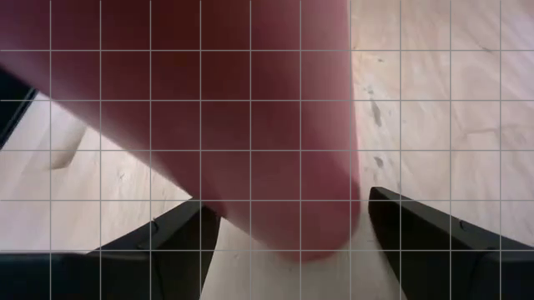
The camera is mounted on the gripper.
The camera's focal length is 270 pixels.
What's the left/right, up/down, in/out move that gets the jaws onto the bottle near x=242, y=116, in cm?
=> left 1.5 centimetres; up 4.5 centimetres; back 4.9 centimetres
